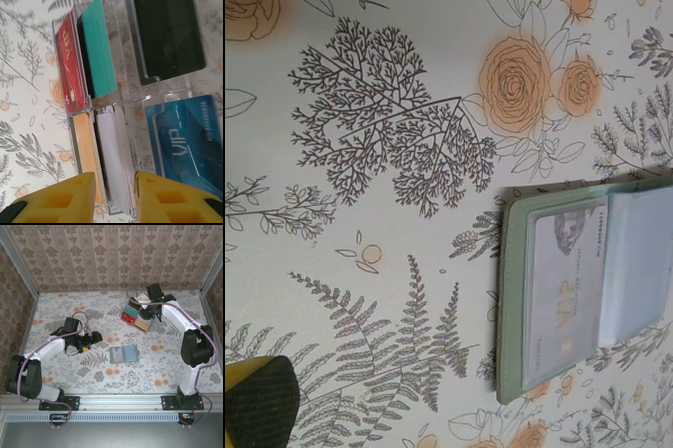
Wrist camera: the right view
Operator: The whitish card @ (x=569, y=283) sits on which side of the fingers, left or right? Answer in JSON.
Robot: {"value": "right"}
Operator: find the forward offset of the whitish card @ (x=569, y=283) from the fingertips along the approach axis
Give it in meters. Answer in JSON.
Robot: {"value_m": 0.119}
